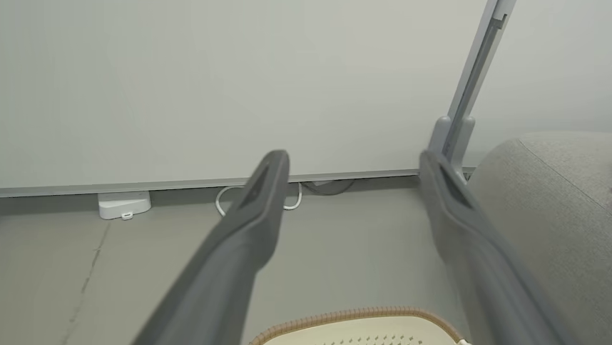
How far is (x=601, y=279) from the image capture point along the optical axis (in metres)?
0.381

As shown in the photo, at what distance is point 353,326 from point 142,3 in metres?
0.578

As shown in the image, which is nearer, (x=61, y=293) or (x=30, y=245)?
(x=61, y=293)

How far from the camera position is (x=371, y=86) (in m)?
0.730

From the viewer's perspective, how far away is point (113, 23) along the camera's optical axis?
576 mm

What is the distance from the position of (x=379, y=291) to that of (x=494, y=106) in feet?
1.819

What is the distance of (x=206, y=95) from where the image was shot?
26.63 inches

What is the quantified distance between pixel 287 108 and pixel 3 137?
48.7 centimetres

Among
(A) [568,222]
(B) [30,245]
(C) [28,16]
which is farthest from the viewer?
(B) [30,245]

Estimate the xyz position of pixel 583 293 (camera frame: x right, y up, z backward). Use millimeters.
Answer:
(355, -160, -403)

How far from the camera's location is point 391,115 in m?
0.786

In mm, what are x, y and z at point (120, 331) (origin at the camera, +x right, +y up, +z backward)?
(-280, -241, -598)

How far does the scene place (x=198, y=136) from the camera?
0.725 m

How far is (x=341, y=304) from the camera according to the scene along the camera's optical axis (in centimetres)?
65.9

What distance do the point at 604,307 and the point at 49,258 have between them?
34.32 inches

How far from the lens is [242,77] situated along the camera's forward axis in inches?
26.30

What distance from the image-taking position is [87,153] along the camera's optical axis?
0.703 metres

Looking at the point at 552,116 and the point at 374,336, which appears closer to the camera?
the point at 374,336

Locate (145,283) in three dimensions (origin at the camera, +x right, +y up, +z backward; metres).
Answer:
(-0.274, -0.190, -0.670)

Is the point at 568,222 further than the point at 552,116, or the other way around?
the point at 552,116

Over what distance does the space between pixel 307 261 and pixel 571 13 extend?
2.765ft

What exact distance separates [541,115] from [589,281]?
0.653 metres

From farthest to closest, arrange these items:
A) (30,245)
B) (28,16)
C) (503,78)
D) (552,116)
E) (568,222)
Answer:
(552,116)
(503,78)
(30,245)
(28,16)
(568,222)
